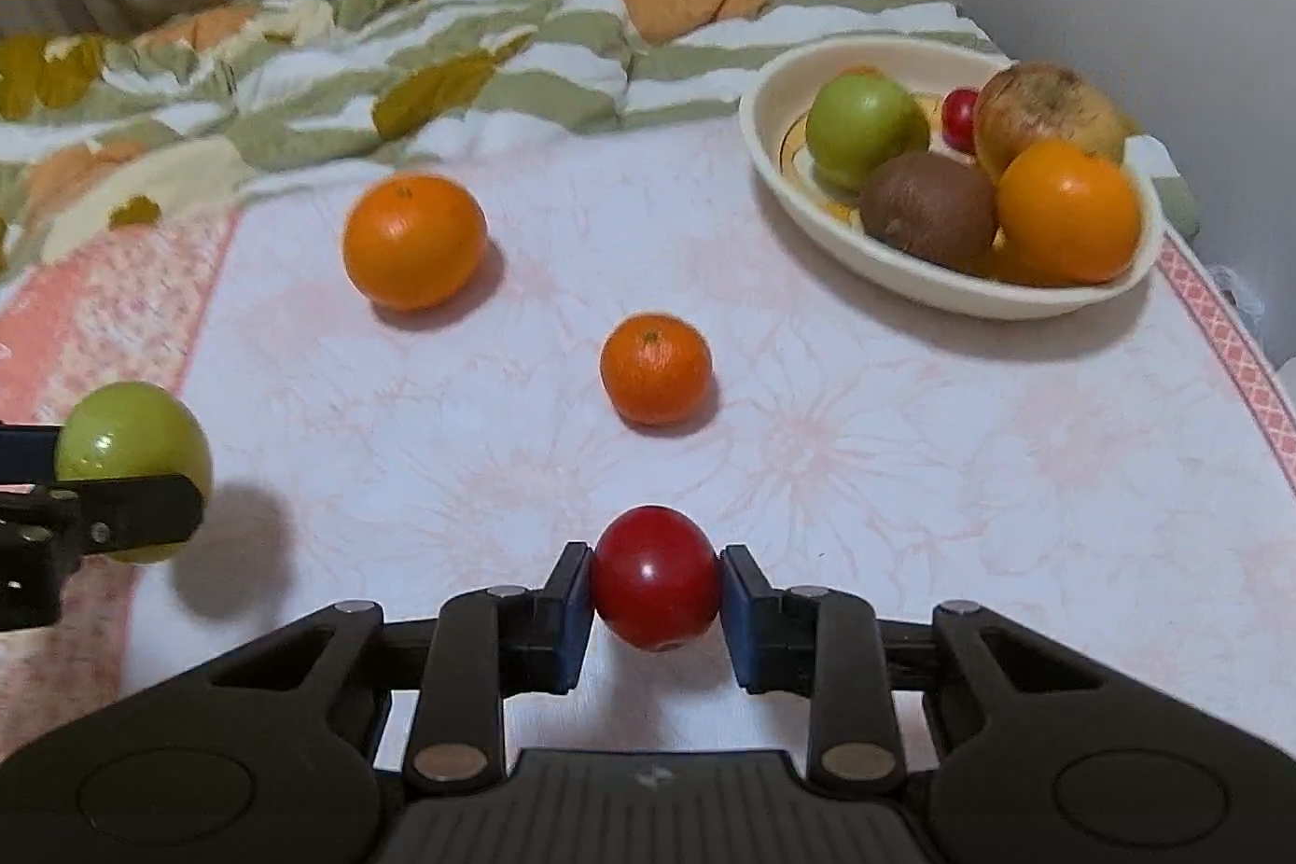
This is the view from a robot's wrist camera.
Question: If this image were shown on a transparent display and viewed from its back, is the brownish fruit at (1048, 108) to the right or left of the small mandarin at (656, 368)?
Answer: Left.

Question: After a horizontal flip of the picture, would the small mandarin at (656, 368) sit further to the left or right than the green apple?
Answer: Right.

Question: If the green apple were pushed sideways toward the image's nearest edge, would it go right or left?
Answer: Right.

